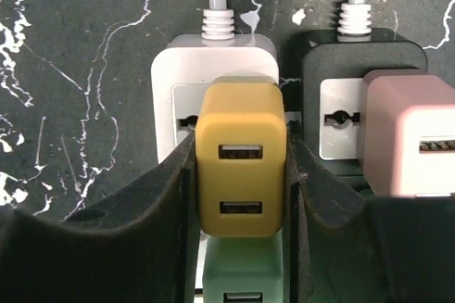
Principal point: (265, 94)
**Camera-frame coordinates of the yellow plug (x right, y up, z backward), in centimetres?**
[-0.7, -0.9, -11.3]

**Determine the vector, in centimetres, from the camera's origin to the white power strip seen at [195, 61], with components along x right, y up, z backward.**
[-2.6, 1.2, -15.0]

